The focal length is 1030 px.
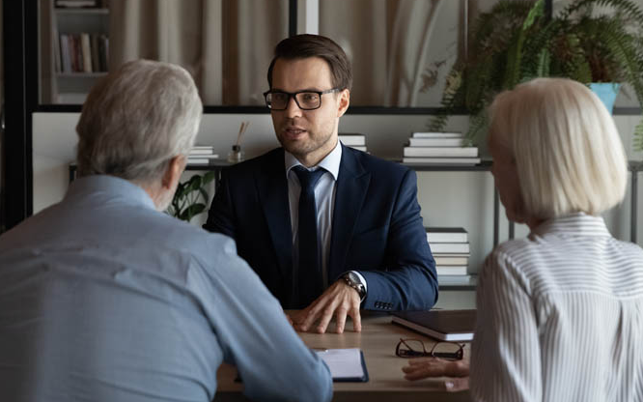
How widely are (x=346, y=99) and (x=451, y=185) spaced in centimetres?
206

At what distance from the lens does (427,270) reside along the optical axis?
264 cm

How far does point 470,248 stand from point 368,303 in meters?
2.53

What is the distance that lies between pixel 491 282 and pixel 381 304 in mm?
977

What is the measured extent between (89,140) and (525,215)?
0.69 m

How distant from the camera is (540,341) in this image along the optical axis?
4.74 ft

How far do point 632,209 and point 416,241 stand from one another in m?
2.32

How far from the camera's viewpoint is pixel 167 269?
1.49 metres

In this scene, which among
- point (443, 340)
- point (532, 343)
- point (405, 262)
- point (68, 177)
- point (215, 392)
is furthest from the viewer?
point (68, 177)

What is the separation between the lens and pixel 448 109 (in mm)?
4610

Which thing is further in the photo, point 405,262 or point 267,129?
point 267,129

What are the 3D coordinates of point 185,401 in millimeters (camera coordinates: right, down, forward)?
(-199, 294, 1511)

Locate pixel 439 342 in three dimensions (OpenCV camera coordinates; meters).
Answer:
(0.25, 0.29, 2.16)

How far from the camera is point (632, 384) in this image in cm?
148

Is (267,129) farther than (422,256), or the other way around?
(267,129)

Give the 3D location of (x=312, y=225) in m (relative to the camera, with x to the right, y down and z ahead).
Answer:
(-0.02, 0.06, 2.67)

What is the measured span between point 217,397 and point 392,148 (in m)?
3.11

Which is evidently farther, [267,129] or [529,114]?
[267,129]

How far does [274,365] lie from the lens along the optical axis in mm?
1606

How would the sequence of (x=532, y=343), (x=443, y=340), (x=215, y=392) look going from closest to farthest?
1. (x=532, y=343)
2. (x=215, y=392)
3. (x=443, y=340)

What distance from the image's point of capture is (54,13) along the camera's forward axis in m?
4.73

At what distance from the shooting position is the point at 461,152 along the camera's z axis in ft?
14.7

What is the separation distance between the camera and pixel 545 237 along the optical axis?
5.02 ft
